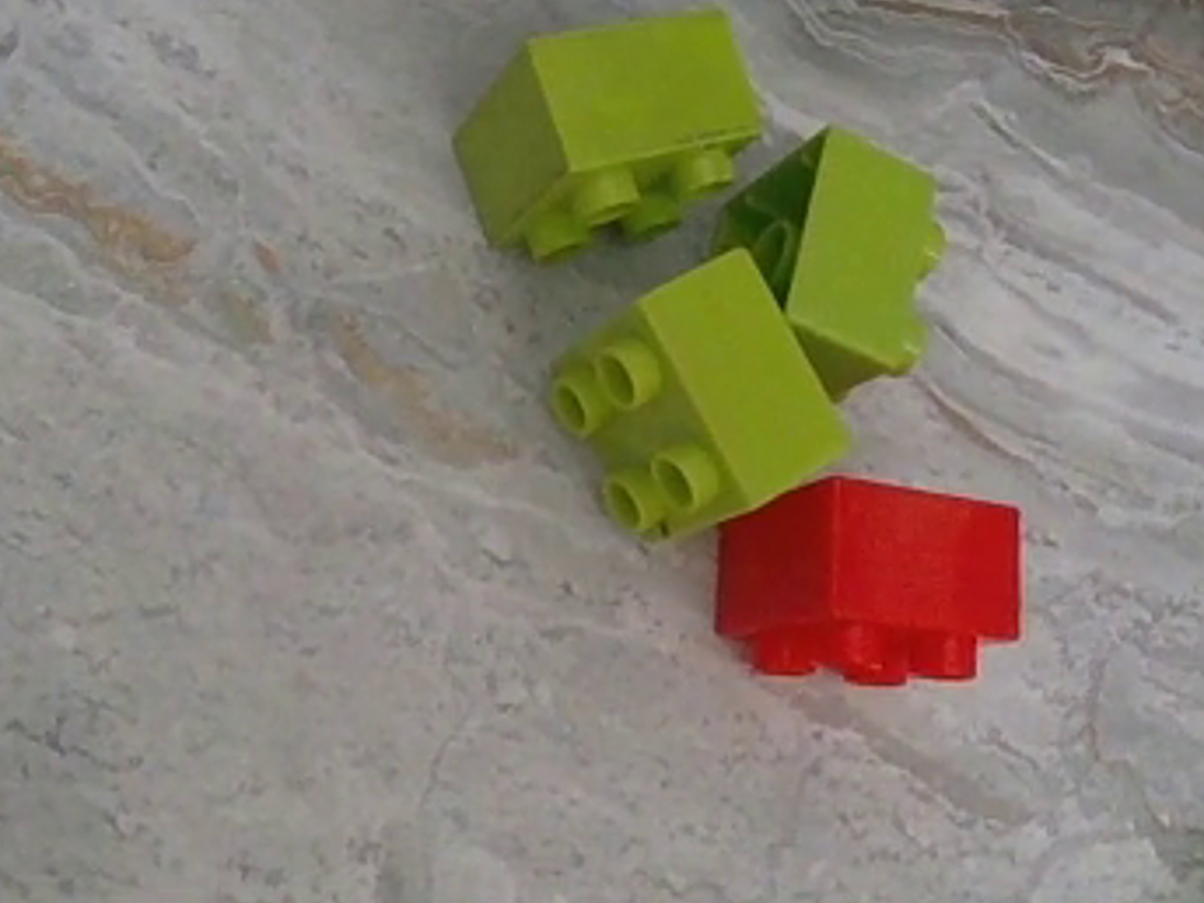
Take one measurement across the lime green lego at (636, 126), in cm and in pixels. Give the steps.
True size ≈ 4.3 cm
Edge pixels: (463, 168), (756, 98)
Apparent size = √((756 - 463)² + (168 - 98)²) = 301 px
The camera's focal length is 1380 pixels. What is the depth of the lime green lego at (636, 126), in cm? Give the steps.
Distance from the camera = focal length × true size / apparent size = 1380 × 4.3 / 301 = 19.7 cm
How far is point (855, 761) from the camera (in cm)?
21.3
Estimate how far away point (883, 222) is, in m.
0.195
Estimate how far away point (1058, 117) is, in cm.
25.3
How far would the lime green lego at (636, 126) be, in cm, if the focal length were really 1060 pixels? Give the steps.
Distance from the camera = focal length × true size / apparent size = 1060 × 4.3 / 301 = 15.1 cm
